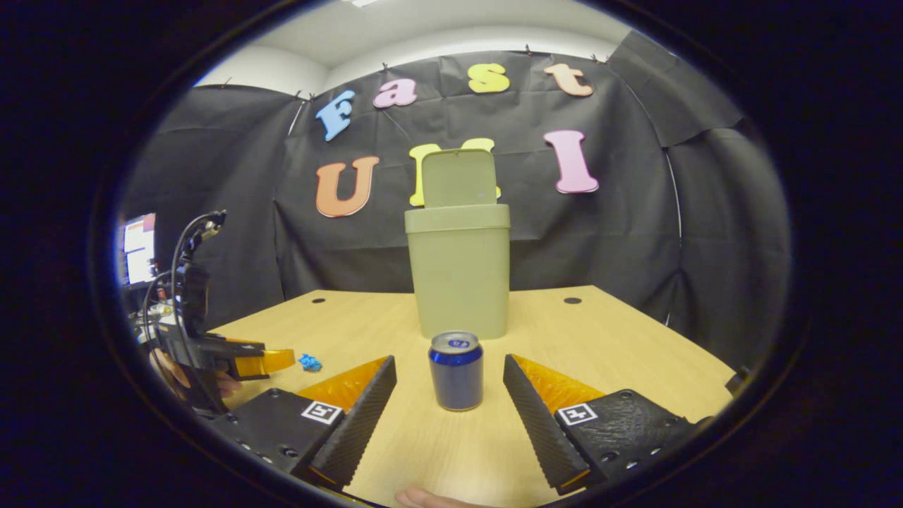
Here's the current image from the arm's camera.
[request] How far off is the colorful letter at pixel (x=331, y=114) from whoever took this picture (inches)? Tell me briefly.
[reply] Somewhere near 33.0 inches.
